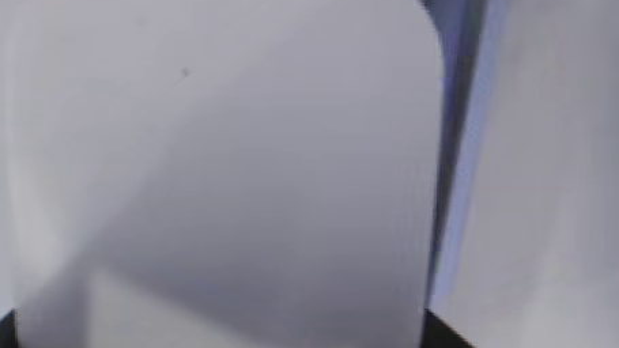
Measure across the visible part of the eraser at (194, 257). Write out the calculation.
Real size ≈ 5.9 cm
Endpoints: (17, 257), (427, 257)
Size in pixels = 427 - 17 = 410 px
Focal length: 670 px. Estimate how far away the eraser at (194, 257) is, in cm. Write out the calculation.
Depth = focal length * real size / size in pixels = 670 * 5.9 / 410 = 9.6 cm
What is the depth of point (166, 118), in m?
0.09
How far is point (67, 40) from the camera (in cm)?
8.9
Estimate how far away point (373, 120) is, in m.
0.09
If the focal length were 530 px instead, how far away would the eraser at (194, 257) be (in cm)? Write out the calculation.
Depth = focal length * real size / size in pixels = 530 * 5.9 / 410 = 7.6 cm
